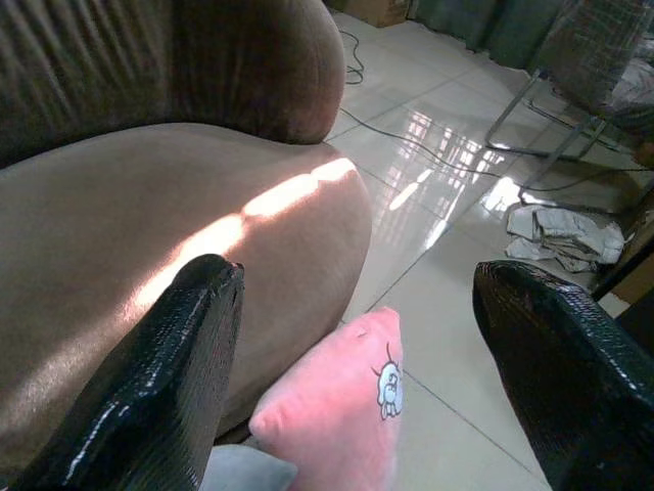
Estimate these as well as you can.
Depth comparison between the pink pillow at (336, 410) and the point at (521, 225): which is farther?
the point at (521, 225)

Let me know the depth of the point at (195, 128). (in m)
around 0.789 m

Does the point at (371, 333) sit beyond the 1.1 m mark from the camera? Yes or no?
no

